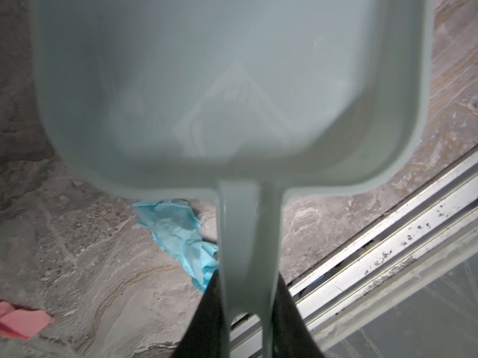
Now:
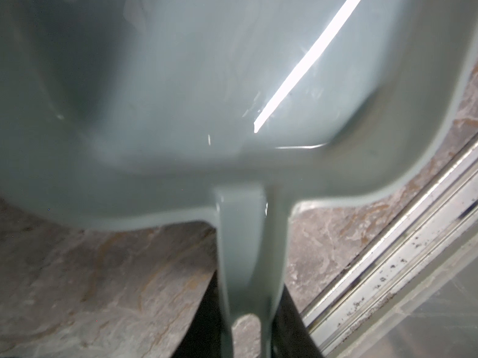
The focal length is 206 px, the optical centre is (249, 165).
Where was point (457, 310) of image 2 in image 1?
[464, 305]
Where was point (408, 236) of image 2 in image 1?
[435, 201]
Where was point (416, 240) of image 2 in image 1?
[440, 208]
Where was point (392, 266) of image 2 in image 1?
[419, 226]
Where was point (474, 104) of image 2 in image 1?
out of view
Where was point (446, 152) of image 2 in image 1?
[471, 139]
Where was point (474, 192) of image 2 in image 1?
out of view
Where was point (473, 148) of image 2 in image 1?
out of view
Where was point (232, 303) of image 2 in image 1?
on the gripper
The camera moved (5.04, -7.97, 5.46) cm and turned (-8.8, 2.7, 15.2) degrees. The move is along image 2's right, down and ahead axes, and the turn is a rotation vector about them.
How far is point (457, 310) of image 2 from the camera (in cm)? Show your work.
In image 1: (464, 305)
Lens distortion: small, but non-square pixels can throw off triangulation
Depth ~ 17.9 cm
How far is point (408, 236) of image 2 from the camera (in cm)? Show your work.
In image 1: (435, 201)
Lens distortion: small
With the camera's turn undone = (435, 201) rotated by (8.8, -2.7, -15.2) degrees = (417, 122)
Disparity in y = 122 - 236 = -114 px
Pixels from centre = 122 - 165 = -43 px
Depth = (focal length * move down - pixels from centre * move ahead) / disparity = (206 * (-7.97) - (-43) * 5.46) / (-114) = (-1641.82 - (-234.78)) / (-114) = -1407.04 / (-114) = 12.3 cm
